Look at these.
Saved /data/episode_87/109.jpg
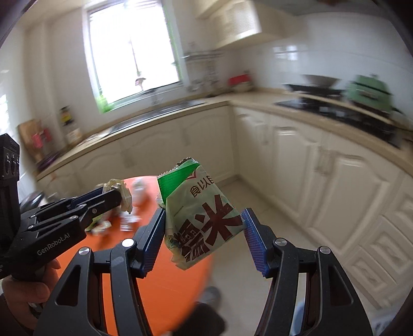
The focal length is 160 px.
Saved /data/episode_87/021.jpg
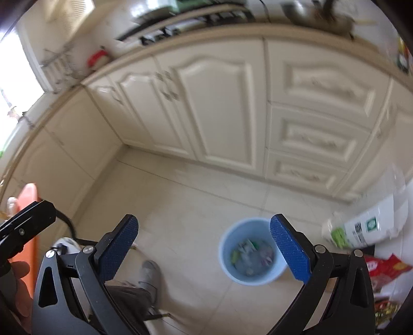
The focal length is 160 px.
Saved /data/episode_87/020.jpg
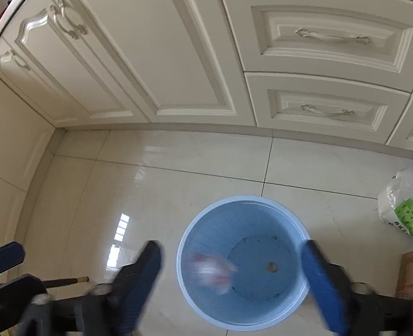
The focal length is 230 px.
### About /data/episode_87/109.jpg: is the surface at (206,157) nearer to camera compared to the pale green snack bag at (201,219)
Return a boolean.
false

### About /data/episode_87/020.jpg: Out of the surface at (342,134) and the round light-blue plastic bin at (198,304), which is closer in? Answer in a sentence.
The nearer to the camera, of the surface at (342,134) and the round light-blue plastic bin at (198,304), is the round light-blue plastic bin at (198,304).

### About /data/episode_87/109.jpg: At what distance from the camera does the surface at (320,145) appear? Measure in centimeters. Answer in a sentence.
Seen from the camera, the surface at (320,145) lies at a depth of 59.1 centimeters.

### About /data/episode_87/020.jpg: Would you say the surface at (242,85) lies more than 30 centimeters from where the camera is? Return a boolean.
true

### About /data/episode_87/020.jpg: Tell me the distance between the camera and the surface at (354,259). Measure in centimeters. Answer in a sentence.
Along the camera's viewing axis, the surface at (354,259) is 49.2 centimeters out.

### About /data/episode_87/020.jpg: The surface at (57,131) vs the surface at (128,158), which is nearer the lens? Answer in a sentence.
For the surface at (57,131) versus the surface at (128,158), closer to the camera is the surface at (128,158).

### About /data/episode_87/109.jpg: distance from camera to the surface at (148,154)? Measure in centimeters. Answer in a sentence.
The depth at the surface at (148,154) is 110.7 centimeters.

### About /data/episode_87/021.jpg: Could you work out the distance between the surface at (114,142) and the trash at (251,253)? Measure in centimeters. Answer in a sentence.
The actual distance between the surface at (114,142) and the trash at (251,253) is close to 133.6 centimeters.

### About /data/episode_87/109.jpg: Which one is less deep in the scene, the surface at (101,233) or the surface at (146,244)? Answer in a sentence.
Of the surface at (101,233) and the surface at (146,244), the lower depth value goes to the surface at (146,244).

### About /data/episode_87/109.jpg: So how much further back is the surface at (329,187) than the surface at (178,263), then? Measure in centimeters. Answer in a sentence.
The camera's distance to the surface at (329,187) is greater than its distance to the surface at (178,263) by 50.2 centimeters.

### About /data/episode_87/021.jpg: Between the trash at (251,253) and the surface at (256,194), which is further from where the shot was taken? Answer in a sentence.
Of the surface at (256,194) and the trash at (251,253), the one farther from the camera is the surface at (256,194).

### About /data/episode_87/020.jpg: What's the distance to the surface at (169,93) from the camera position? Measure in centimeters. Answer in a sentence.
The range from the camera to the surface at (169,93) is 67.4 centimeters.

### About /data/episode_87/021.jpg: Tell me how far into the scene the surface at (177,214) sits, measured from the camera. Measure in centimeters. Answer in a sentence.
The distance from the camera to the surface at (177,214) is 89.2 centimeters.

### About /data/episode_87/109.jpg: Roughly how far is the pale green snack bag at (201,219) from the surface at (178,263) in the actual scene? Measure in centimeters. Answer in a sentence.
The distance of the pale green snack bag at (201,219) from the surface at (178,263) is about 4.1 centimeters.

